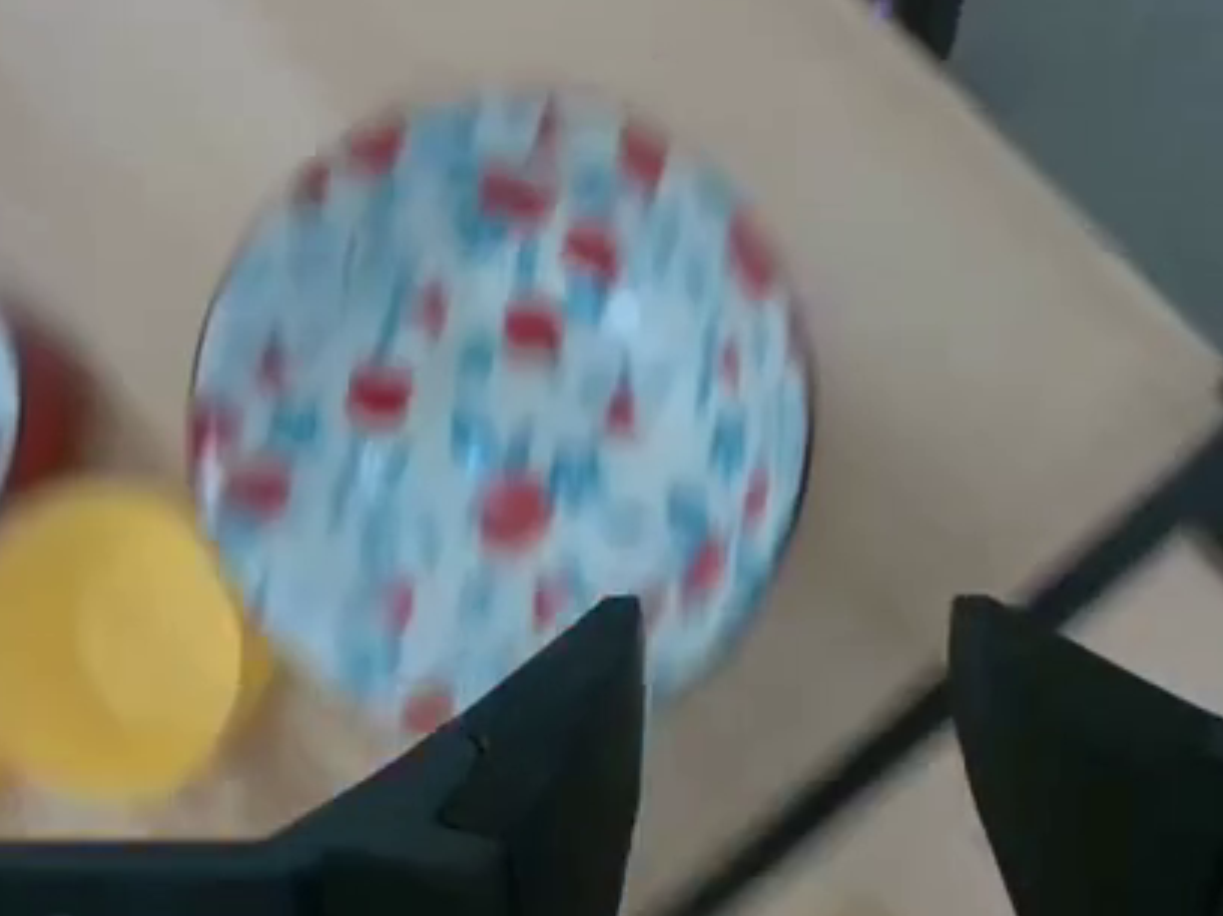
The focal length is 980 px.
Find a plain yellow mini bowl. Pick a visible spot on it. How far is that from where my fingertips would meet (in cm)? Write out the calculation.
Where the fingertips would meet: pixel (800, 630), depth ≈ 10.9 cm
Plain yellow mini bowl: pixel (109, 653), depth ≈ 41.1 cm
Ahead = object depth - fingertip depth = 41.1 - 10.9 = 30.2 cm
Right of the fingertips ≈ -26.3 cm
Down from the fingertips ≈ 6.2 cm
Distance = √(ahead² + right² + down²) = √(30.2² + (-26.3)² + 6.2²) = 40.5 cm
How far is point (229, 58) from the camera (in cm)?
25.0
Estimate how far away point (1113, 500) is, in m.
0.218
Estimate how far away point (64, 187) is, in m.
0.257
